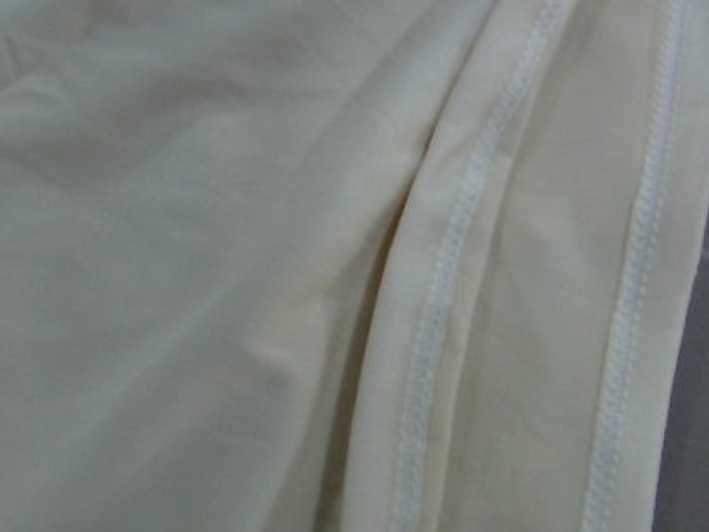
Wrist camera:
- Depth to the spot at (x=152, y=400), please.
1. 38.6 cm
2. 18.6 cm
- 2
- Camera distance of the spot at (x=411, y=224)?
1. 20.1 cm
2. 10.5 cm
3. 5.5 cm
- 1
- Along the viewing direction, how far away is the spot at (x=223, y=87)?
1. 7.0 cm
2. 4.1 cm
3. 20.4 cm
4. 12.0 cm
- 3
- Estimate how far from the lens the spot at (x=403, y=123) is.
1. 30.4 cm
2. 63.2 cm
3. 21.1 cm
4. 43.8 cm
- 3
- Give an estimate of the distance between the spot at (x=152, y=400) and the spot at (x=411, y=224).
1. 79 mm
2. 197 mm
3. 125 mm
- 1
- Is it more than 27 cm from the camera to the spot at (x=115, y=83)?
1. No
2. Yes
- 1
